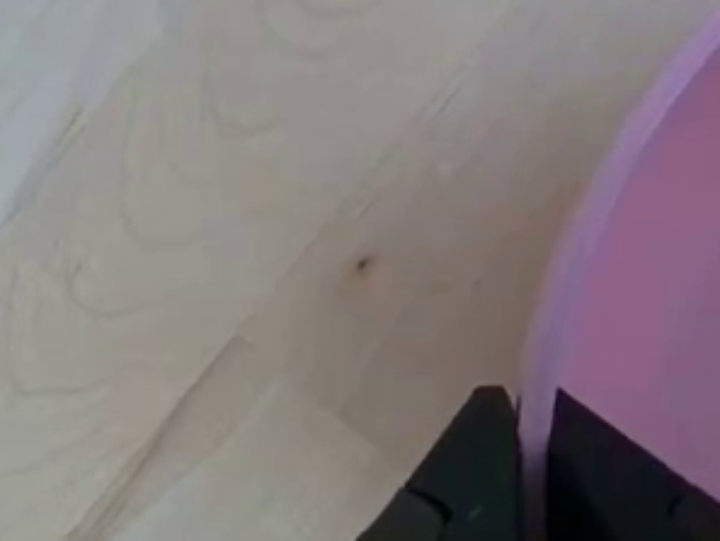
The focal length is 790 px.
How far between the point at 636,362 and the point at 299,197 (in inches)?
2.80

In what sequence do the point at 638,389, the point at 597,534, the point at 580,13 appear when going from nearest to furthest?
1. the point at 597,534
2. the point at 638,389
3. the point at 580,13

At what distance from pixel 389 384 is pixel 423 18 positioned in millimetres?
72

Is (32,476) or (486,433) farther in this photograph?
(32,476)

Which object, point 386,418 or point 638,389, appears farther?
point 386,418

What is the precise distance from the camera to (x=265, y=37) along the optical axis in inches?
6.06

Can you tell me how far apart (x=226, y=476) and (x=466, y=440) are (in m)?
0.08

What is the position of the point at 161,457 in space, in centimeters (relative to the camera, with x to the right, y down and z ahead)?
(-3.8, 3.7, 15.9)

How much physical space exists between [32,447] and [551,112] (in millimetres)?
121

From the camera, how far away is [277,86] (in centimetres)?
15.4

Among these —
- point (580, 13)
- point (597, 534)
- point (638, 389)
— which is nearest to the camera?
point (597, 534)

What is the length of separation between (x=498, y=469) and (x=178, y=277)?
9.5 cm

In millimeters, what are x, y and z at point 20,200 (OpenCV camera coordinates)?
(-64, -13, 156)

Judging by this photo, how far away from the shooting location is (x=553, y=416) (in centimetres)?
9.1

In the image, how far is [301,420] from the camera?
0.518 feet

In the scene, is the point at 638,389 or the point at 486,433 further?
the point at 638,389

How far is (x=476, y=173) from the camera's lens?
0.508 feet

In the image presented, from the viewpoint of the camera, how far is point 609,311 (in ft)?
0.38

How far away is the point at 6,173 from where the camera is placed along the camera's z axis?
6.14 inches

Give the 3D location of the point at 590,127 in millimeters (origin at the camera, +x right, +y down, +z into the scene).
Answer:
(47, -29, 154)

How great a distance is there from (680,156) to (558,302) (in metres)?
0.04

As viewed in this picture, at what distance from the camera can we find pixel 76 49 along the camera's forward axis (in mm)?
155

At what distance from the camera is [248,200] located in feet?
0.51
